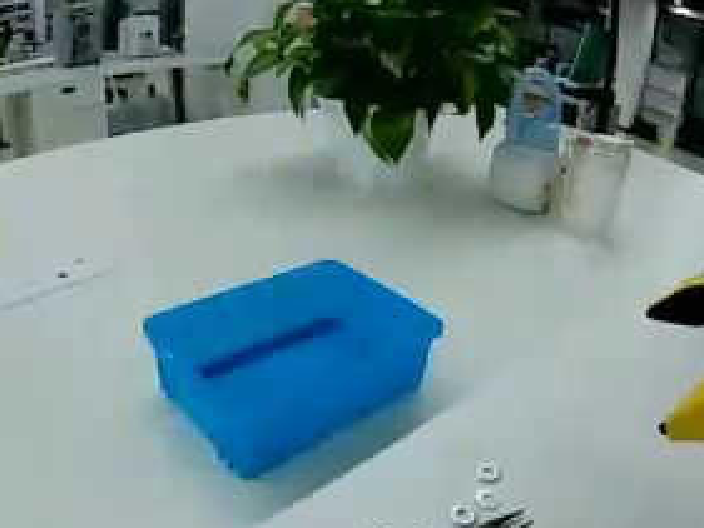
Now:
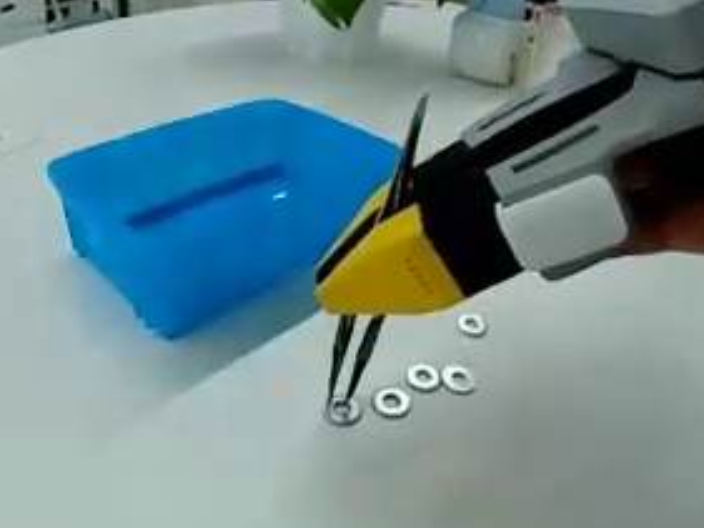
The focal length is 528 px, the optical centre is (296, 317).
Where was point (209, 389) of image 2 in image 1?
out of view
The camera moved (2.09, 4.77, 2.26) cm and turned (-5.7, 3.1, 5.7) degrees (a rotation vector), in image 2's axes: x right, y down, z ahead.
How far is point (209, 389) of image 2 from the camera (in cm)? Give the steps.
In image 1: out of view, so can't triangulate
Depth: about 21.9 cm
